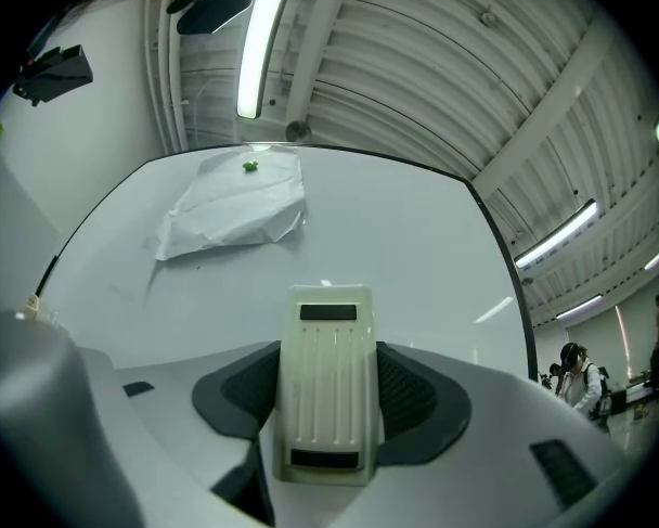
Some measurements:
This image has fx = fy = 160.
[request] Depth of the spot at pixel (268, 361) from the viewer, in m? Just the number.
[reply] 0.073
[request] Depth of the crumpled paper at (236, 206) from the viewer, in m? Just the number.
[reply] 0.192
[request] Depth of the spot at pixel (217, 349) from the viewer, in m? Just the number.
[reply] 0.105
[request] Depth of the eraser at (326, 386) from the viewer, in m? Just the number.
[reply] 0.073
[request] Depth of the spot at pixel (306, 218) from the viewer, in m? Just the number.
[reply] 0.187
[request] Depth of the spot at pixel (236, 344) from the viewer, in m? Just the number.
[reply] 0.110
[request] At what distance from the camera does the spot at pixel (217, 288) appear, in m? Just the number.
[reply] 0.134
